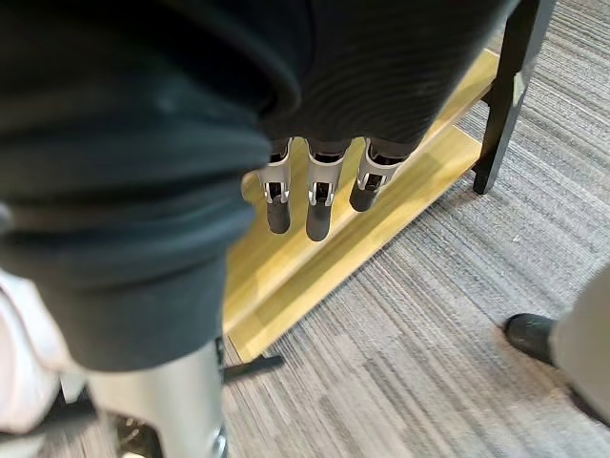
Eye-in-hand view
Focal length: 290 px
Input: What's the depth of the spot at pixel column 374, row 362 in this frame?
A. 236.1 centimeters B. 54.3 centimeters C. 492.3 centimeters D. 113.2 centimeters
Output: B.
Input: What's the depth of the spot at pixel column 498, row 271 in this frame?
A. 16.9 centimeters B. 48.5 centimeters C. 28.6 centimeters D. 82.4 centimeters
Output: B.
Input: What's the depth of the spot at pixel column 45, row 320 in this frame?
A. 37.1 centimeters B. 20.8 centimeters
Output: B.
Input: What's the depth of the spot at pixel column 512, row 96 in this frame?
A. 26.2 centimeters B. 8.2 centimeters C. 12.1 centimeters D. 17.8 centimeters
Output: A.
Input: What's the depth of the spot at pixel column 278, row 371 in this frame?
A. 200.2 centimeters B. 111.7 centimeters C. 358.7 centimeters D. 62.4 centimeters
Output: D.
Input: What's the depth of the spot at pixel column 599, row 65 in this frame?
A. 48.3 centimeters B. 25.1 centimeters
Output: A.
Input: Say whether the spot at pixel column 447, row 201 is located less than 30 centimeters from the camera that shot this.
A. No B. Yes
Output: A.
